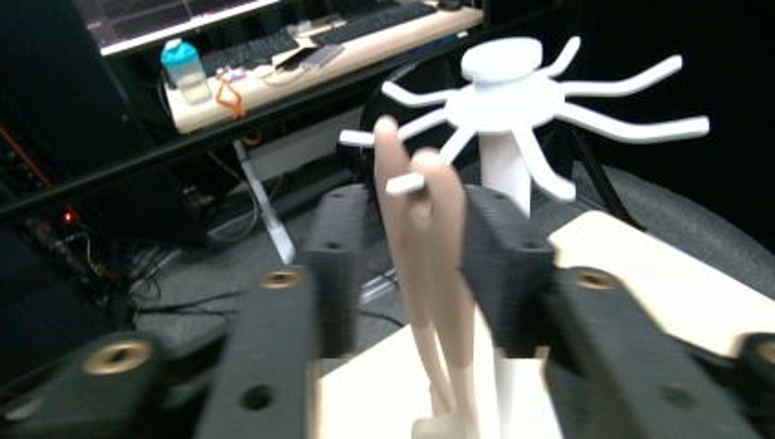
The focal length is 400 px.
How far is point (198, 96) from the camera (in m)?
1.103
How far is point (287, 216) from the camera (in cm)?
185.7
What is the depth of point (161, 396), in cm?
6.0
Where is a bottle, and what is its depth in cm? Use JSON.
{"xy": [181, 63], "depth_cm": 103.1}
